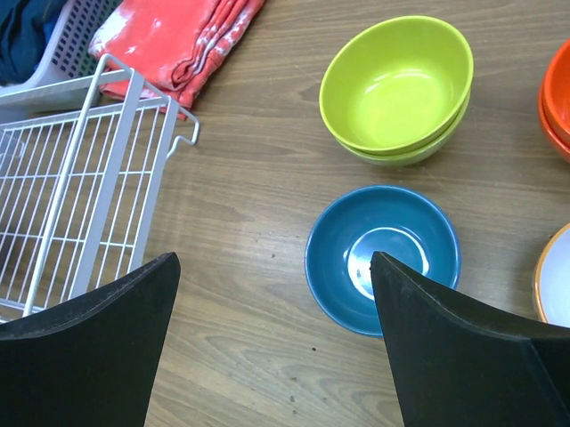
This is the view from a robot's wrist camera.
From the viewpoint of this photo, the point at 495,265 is 269mm away.
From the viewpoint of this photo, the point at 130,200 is 456mm away.
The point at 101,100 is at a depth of 545mm.
